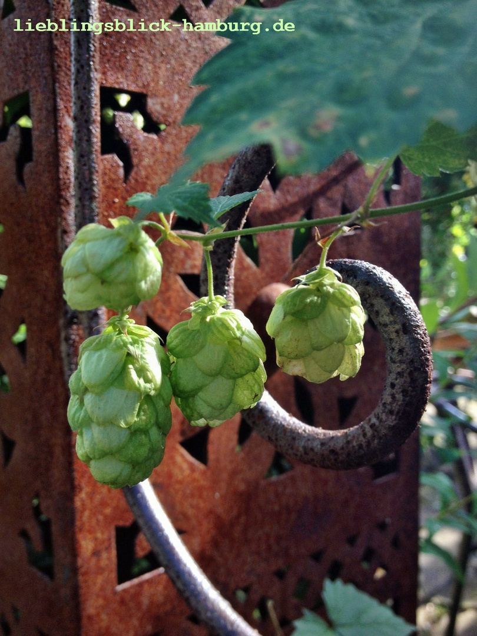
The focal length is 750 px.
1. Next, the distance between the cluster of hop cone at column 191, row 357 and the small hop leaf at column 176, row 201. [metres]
roughly 0.043 metres
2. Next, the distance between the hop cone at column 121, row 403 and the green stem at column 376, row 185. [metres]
roughly 0.088 metres
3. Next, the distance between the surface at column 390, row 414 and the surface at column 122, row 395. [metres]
roughly 0.084 metres
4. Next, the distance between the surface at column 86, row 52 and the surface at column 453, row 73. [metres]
roughly 0.159 metres
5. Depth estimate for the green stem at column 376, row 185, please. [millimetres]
roughly 197 millimetres
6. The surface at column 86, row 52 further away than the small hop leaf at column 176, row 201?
yes
